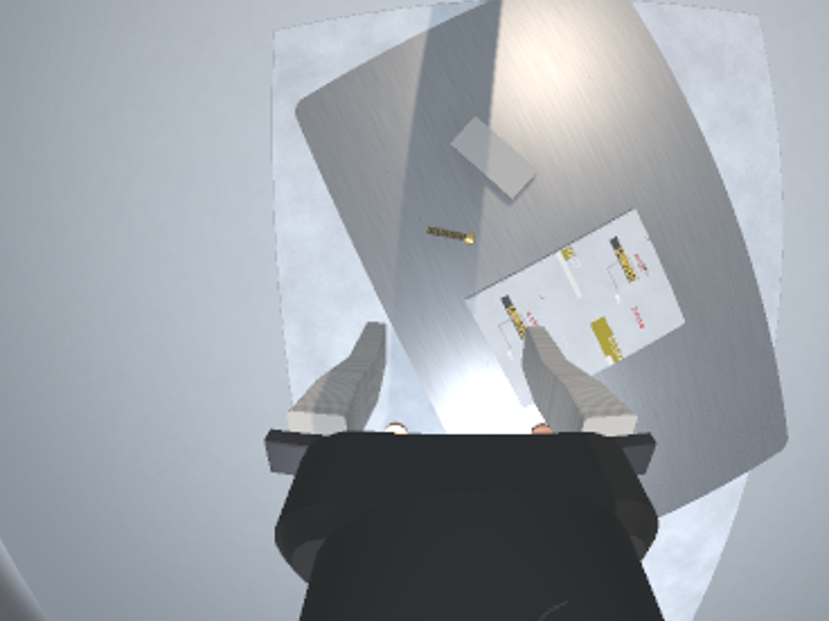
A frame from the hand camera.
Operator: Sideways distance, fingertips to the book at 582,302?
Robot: Right 5.1 inches.
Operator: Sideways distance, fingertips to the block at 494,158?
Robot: Right 1.8 inches.
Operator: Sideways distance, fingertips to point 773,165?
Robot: Right 13.8 inches.
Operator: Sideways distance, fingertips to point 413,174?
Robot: Left 1.2 inches.
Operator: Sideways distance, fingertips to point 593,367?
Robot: Right 5.8 inches.
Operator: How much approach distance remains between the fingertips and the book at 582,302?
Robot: 8.6 inches.
